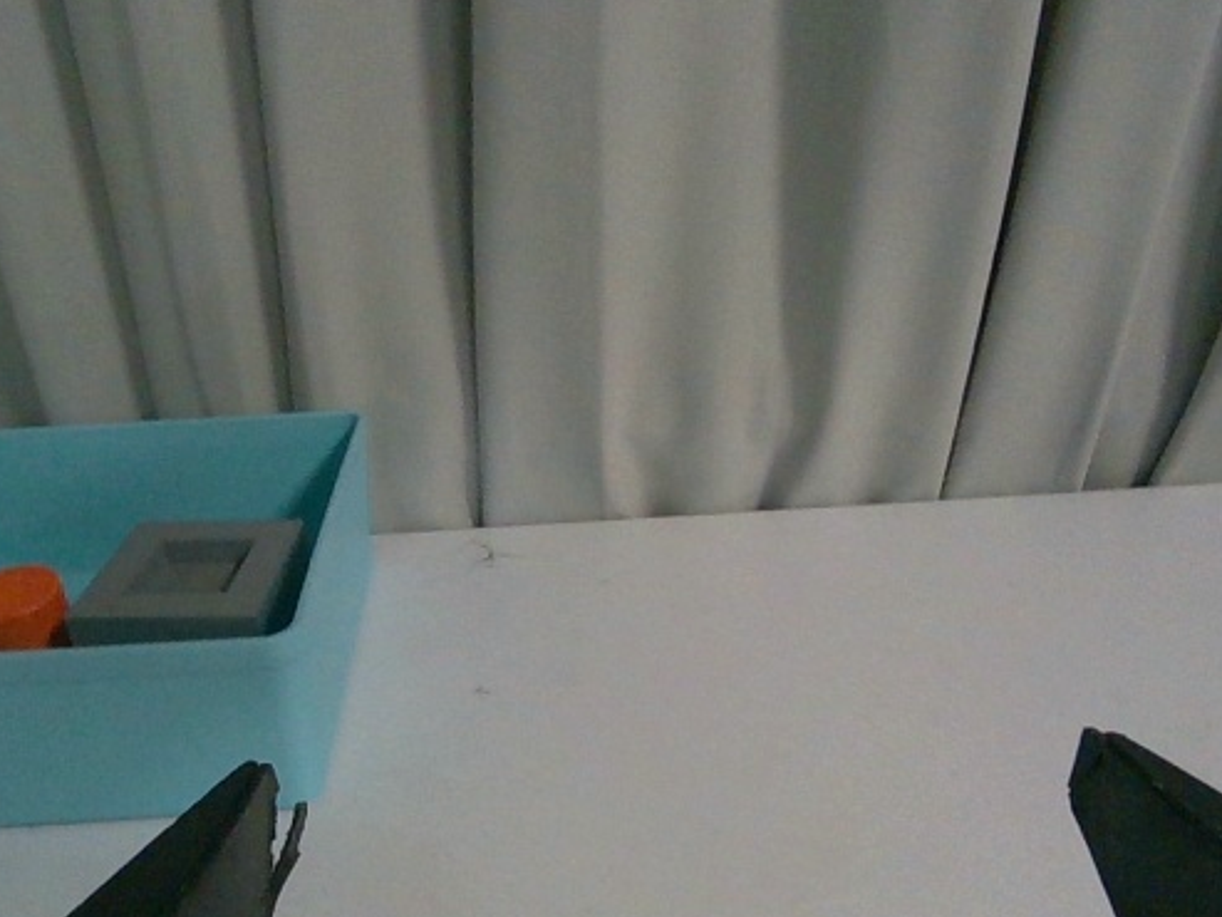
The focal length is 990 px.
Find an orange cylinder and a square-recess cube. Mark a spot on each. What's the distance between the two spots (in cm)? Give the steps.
Orange cylinder: pixel (13, 610), depth ≈ 45.6 cm
Square-recess cube: pixel (184, 581), depth ≈ 48.4 cm
Gap in the image plane ≈ 7.1 cm
Depth gap = 48.4 - 45.6 = 2.8 cm
Total distance = √(gap in the image plane² + depth gap²) = √(7.1² + 2.8²) = 7.6 cm
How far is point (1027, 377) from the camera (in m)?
0.64
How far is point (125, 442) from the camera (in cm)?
59.5
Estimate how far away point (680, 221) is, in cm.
57.6
